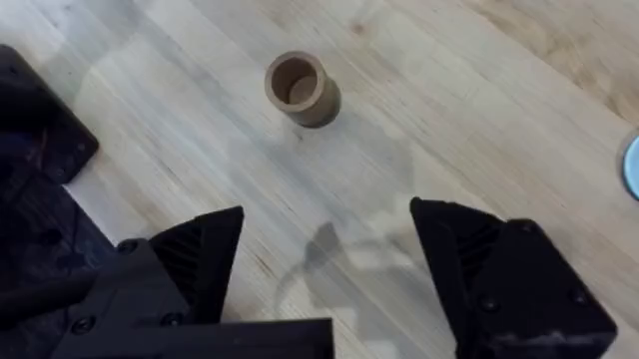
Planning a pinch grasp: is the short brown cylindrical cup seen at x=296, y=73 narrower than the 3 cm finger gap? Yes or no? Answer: No
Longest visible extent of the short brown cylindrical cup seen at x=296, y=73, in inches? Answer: Probably 3.3 in.
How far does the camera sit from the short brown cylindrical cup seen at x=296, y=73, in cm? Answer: Roughly 36.4 cm from the viewpoint.
